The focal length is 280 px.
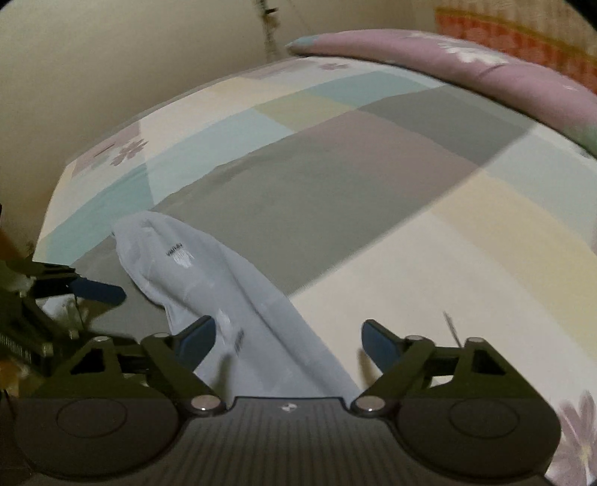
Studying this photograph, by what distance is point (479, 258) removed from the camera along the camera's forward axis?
0.681ft

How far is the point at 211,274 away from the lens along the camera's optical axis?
217 mm

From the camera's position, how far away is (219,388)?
6.48 inches

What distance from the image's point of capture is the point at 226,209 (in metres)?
0.302

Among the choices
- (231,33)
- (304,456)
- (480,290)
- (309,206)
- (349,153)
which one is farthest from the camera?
(231,33)

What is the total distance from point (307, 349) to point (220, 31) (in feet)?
5.232

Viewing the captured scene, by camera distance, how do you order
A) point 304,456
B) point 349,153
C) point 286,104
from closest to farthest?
point 304,456, point 349,153, point 286,104

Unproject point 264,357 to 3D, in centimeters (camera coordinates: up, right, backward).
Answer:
(-7.3, -2.1, -16.9)

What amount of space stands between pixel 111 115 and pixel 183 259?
4.420ft

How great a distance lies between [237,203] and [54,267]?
0.210 m

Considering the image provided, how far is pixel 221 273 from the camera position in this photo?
0.218 meters

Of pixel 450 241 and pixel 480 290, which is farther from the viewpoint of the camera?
pixel 450 241

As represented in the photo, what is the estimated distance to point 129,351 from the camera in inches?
2.87

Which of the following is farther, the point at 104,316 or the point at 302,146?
the point at 302,146

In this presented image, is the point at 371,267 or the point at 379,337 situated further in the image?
the point at 371,267

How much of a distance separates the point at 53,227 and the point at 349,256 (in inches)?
21.27

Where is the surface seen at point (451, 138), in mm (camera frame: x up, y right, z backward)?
(153, 220, -342)

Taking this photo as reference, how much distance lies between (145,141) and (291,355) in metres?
0.596

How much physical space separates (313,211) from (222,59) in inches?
56.11

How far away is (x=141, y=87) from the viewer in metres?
1.084

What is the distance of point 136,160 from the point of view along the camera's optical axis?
1.555 ft

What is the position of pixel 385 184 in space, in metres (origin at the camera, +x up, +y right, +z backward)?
(0.063, 0.094, -0.288)

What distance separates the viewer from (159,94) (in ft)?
3.802
